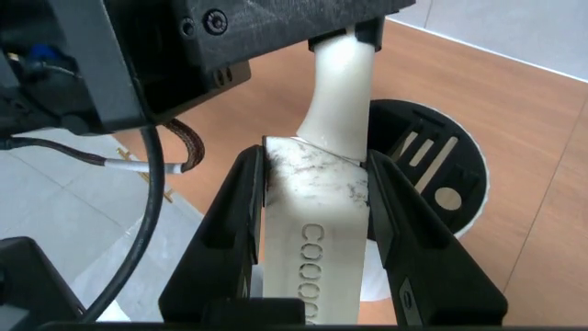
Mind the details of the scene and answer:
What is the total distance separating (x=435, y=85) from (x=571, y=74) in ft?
0.693

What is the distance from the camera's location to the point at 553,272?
0.338 metres

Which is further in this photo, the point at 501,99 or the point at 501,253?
the point at 501,99

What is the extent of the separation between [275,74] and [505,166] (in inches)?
16.74

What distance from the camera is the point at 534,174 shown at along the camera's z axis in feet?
1.341

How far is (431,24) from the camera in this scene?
58.2 cm

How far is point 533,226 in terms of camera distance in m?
0.369

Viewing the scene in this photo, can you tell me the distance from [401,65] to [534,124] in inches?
9.27

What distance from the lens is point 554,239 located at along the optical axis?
0.358m

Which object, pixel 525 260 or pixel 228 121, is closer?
pixel 525 260

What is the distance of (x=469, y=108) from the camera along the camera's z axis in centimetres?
48.9

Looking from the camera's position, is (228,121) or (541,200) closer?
(541,200)

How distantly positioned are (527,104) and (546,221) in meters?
0.207

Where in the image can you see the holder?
(432, 175)

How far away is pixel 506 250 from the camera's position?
0.358 m

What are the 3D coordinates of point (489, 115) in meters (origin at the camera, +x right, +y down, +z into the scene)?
(0.312, -0.078, 0.475)

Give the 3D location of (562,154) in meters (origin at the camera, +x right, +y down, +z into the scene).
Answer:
(0.380, -0.015, 0.421)

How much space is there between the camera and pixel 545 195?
0.391m
